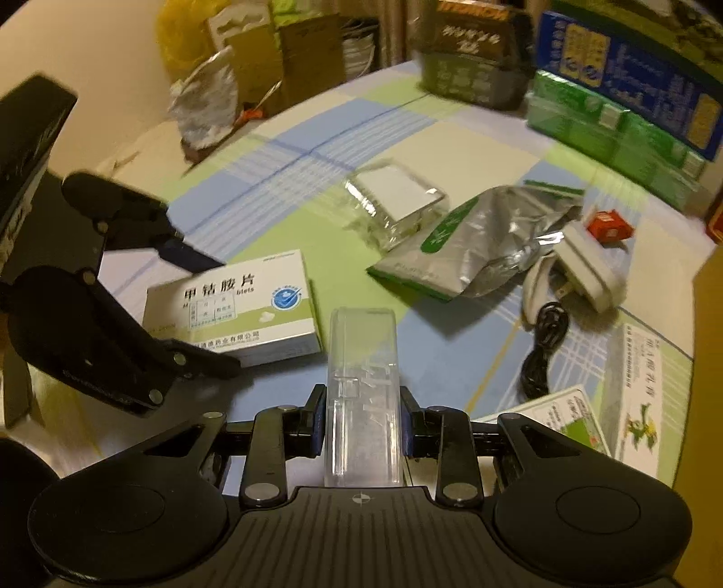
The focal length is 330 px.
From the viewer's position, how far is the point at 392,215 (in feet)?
0.80

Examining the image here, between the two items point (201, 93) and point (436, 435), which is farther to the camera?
point (201, 93)

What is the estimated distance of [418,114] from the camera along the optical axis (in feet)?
1.32

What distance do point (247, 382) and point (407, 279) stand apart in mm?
123

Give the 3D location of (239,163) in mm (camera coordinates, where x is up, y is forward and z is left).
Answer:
(178, 357, 143)

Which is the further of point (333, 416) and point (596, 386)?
point (596, 386)

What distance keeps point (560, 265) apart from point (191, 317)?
262 millimetres

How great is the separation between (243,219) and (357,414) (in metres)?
0.24

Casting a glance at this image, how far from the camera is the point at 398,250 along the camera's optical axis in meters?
0.24

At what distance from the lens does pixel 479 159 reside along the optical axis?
1.090ft

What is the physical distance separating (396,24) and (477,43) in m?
0.95

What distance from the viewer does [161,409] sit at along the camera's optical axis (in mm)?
196

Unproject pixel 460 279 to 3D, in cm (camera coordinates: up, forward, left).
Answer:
(2.0, 19.7, -6.1)

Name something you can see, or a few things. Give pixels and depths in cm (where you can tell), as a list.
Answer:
- clear plastic case (363, 380)
- small red packet (607, 226): 23.4 cm

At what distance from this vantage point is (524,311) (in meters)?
0.21

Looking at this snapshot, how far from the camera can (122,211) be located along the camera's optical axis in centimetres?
15.6

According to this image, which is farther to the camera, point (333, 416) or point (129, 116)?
point (129, 116)

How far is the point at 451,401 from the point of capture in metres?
0.19
